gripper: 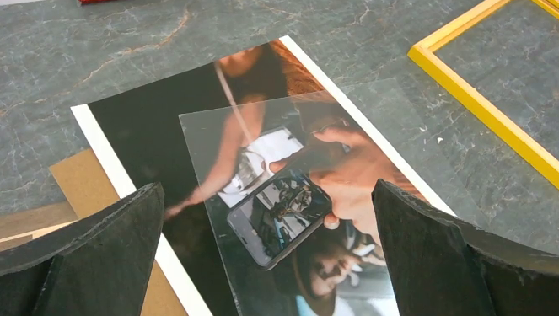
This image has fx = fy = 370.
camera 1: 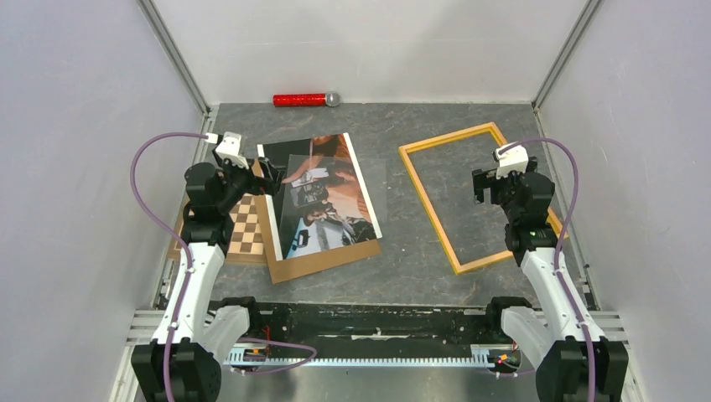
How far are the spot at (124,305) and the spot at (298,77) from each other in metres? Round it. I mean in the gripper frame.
0.40

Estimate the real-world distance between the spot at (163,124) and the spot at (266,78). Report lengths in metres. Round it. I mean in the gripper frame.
0.15

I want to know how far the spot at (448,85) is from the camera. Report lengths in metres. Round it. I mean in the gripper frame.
0.51

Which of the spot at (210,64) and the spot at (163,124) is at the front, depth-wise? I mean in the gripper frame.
spot at (163,124)

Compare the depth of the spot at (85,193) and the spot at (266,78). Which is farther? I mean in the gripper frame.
spot at (266,78)

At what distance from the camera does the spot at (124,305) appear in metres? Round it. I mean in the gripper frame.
0.11

